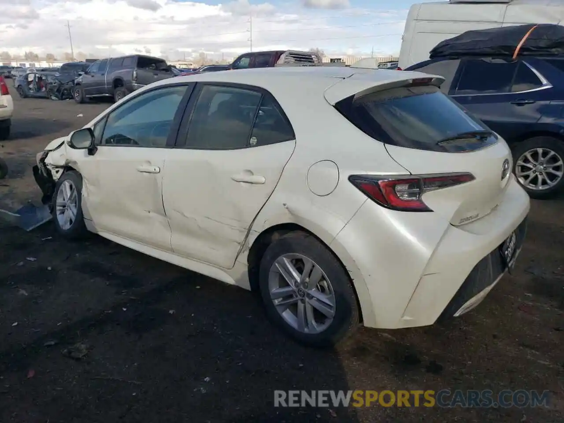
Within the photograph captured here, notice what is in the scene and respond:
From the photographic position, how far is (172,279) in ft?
12.7

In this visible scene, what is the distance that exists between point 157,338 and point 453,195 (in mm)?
2033

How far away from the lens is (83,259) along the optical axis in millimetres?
4270

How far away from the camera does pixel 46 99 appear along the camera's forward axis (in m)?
22.9

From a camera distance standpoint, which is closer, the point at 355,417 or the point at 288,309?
the point at 355,417

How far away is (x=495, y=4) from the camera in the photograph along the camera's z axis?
31.7ft

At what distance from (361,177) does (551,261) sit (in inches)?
103

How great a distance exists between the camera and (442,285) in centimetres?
250

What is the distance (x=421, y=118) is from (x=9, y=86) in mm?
39259

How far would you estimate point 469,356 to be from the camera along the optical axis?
2.85 meters

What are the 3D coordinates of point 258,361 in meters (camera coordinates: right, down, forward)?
(-0.14, 0.90, 2.82)

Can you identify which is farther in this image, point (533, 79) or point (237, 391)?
point (533, 79)

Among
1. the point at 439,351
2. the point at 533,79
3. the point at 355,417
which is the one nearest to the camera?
the point at 355,417

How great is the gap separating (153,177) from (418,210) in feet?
6.67

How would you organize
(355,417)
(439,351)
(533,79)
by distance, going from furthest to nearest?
(533,79)
(439,351)
(355,417)

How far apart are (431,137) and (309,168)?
28.7 inches

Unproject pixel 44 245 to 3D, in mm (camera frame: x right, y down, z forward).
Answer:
(-2314, 328, 4570)

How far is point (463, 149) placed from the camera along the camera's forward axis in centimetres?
273

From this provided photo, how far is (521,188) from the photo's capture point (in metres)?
3.33

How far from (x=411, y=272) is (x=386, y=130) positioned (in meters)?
0.81

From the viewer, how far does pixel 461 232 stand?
99.8 inches

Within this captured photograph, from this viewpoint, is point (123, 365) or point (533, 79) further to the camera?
point (533, 79)

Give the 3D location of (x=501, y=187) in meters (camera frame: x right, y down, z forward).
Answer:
(1.37, -0.15, 2.93)
